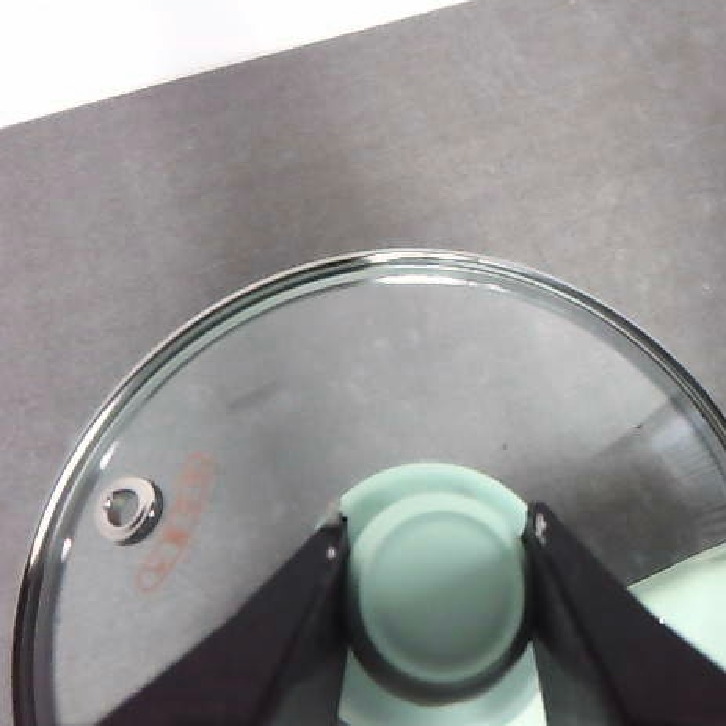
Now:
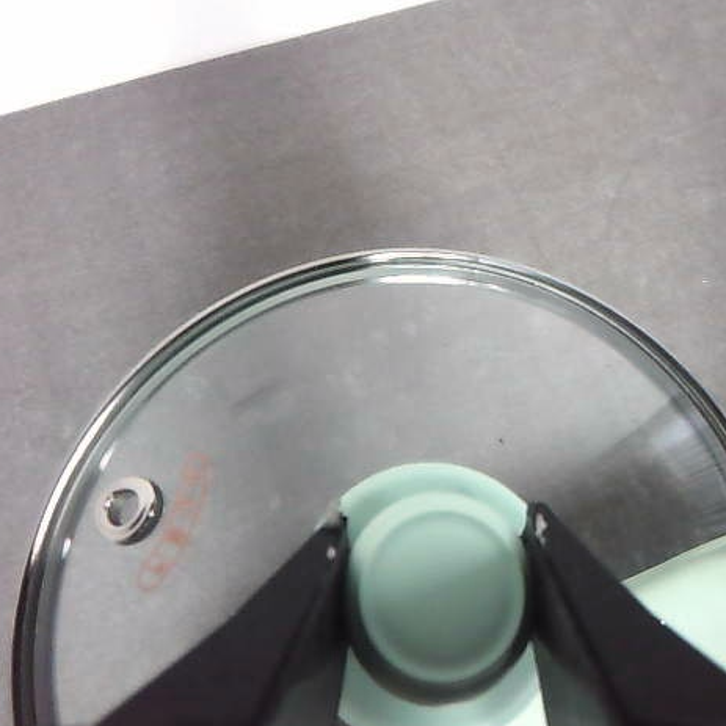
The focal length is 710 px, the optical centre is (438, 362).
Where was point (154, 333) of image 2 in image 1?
[158, 342]
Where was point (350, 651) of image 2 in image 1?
on the gripper
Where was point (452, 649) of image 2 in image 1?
moved
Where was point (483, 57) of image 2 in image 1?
[484, 65]
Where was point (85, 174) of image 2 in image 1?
[89, 185]
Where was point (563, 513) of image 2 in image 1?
[564, 515]
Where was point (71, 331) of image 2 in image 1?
[75, 341]
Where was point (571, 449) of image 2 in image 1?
[574, 455]
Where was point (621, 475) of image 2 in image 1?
[625, 481]
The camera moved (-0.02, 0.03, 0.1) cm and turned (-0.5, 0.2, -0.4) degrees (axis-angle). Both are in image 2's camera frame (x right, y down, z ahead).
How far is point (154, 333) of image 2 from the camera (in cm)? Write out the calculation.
Match in image 1: (158, 342)
Lens distortion: small
With the camera's turn undone = (158, 342) rotated by (0.5, -0.2, 0.4) degrees = (155, 334)
Disparity in x = 155 - 154 = 1 px, too small to triangulate
Depth ≈ 38.5 cm
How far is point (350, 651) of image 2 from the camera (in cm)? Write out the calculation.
Match in image 1: it moves with the camera, so can't triangulate
Depth ≈ 10.7 cm
